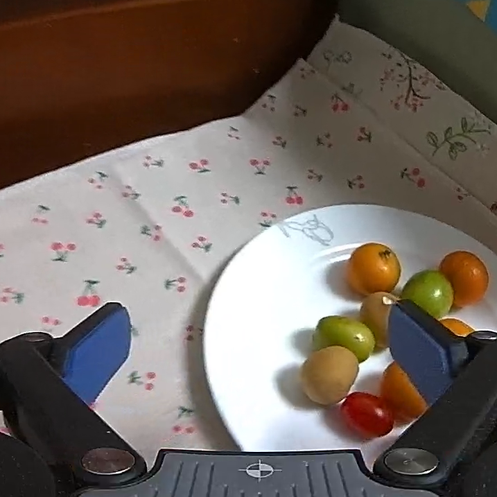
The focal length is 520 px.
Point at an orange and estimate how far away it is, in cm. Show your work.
Location: (373, 268)
Edge pixels: (346, 272), (399, 264)
Apparent size = √((399 − 346)² + (272 − 264)²) = 54 px
Real size ≈ 3.1 cm
Depth = focal length × real size / apparent size = 520 × 3.1 / 54 = 29.9 cm
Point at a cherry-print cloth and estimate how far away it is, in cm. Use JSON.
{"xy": [142, 224], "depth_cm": 31.5}
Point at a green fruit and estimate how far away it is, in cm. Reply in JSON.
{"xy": [427, 287], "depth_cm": 27.1}
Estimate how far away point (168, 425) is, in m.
0.23
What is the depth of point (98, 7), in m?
0.31
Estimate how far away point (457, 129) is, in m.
0.32
